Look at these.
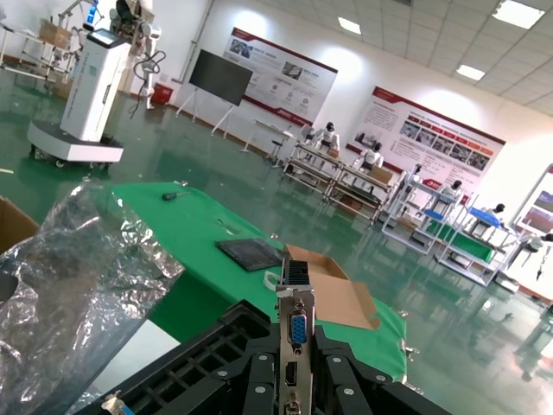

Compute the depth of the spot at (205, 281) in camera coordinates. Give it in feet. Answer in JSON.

{"estimate_ft": 3.2}

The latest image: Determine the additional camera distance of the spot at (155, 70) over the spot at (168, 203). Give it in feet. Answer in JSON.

{"estimate_ft": 5.6}

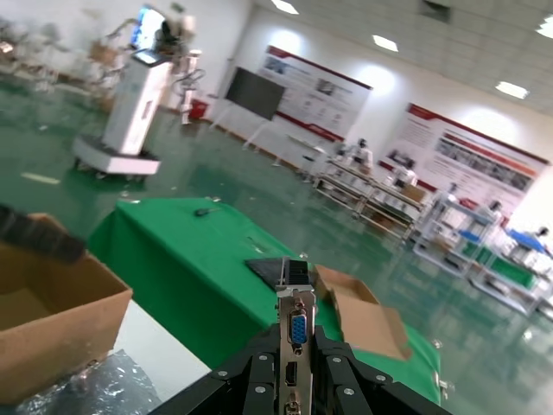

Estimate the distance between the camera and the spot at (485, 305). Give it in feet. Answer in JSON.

{"estimate_ft": 17.9}

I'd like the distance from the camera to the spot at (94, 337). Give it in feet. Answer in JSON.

{"estimate_ft": 1.6}

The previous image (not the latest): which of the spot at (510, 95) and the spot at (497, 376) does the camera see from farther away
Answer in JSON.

{"estimate": "spot at (510, 95)"}

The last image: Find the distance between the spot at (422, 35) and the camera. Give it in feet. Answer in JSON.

{"estimate_ft": 20.2}

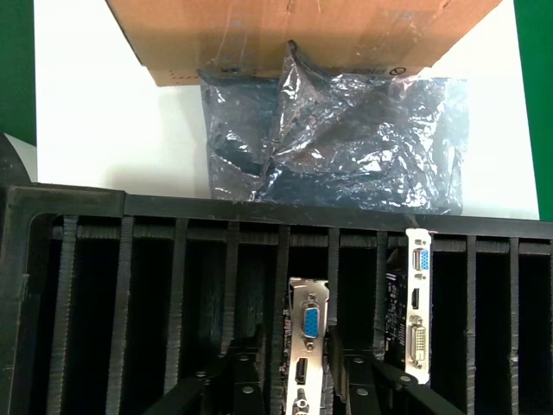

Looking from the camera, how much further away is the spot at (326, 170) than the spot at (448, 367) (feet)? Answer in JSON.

{"estimate_ft": 0.2}

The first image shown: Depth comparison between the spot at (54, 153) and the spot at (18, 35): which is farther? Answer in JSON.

{"estimate": "spot at (18, 35)"}

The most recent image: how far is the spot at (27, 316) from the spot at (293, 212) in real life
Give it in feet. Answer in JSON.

{"estimate_ft": 0.6}

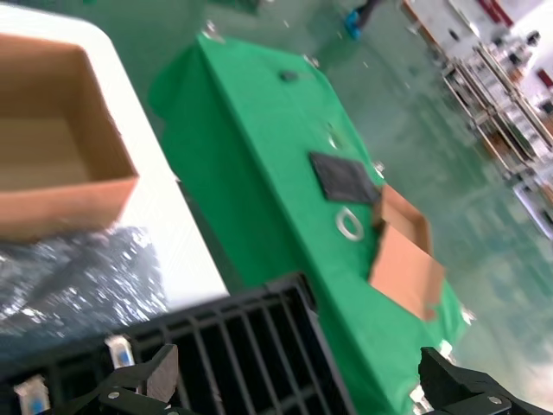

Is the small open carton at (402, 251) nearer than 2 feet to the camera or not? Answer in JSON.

{"estimate": false}

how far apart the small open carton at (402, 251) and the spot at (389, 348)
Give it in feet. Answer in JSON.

{"estimate_ft": 1.0}

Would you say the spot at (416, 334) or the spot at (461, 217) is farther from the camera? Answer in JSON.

{"estimate": "spot at (461, 217)"}

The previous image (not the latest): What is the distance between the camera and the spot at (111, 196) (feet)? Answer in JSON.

{"estimate_ft": 0.7}

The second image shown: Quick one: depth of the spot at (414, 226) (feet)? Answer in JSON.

{"estimate_ft": 21.9}

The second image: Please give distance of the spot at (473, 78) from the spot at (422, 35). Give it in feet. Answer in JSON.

{"estimate_ft": 4.9}

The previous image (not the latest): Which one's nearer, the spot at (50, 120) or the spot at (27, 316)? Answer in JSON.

{"estimate": "spot at (27, 316)"}

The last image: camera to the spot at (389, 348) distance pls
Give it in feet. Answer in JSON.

{"estimate_ft": 2.8}

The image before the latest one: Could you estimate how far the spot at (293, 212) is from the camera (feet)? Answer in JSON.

{"estimate_ft": 0.8}

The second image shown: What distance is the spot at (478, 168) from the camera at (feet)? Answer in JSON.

{"estimate_ft": 22.5}

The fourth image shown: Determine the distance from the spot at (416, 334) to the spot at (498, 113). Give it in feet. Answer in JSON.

{"estimate_ft": 20.0}

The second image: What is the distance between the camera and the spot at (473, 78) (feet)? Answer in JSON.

{"estimate_ft": 22.1}

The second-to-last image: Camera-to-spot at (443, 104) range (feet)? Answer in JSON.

{"estimate_ft": 1.4}

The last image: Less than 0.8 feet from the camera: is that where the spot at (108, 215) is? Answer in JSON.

{"estimate": false}

